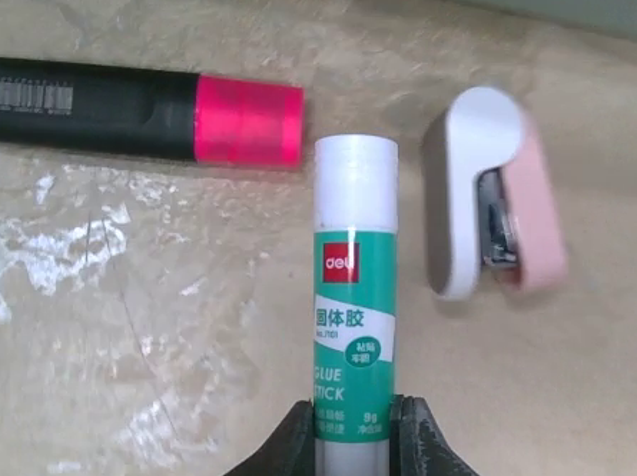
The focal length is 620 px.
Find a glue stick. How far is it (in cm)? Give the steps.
Pixel: (355, 157)
Opposite edges: (315, 314), (394, 314)
Apparent span = 394 - 315 = 79 px
Physical span ≈ 1.7 cm
Distance = focal length * physical span / apparent span = 620 * 1.7 / 79 = 13.3 cm
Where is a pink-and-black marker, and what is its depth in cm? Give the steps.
Pixel: (166, 115)
Opposite edges: (113, 152), (122, 67)
Apparent span = sqrt((122 - 113)^2 + (152 - 67)^2) = 85 px
Physical span ≈ 2.6 cm
Distance = focal length * physical span / apparent span = 620 * 2.6 / 85 = 19.0 cm
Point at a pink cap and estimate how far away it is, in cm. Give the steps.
Pixel: (246, 112)
Opposite edges: (195, 118), (302, 127)
Apparent span = sqrt((302 - 195)^2 + (127 - 118)^2) = 107 px
Physical span ≈ 3.2 cm
Distance = focal length * physical span / apparent span = 620 * 3.2 / 107 = 18.5 cm
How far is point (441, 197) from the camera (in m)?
0.20
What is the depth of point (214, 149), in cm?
18.9
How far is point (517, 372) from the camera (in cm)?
21.9
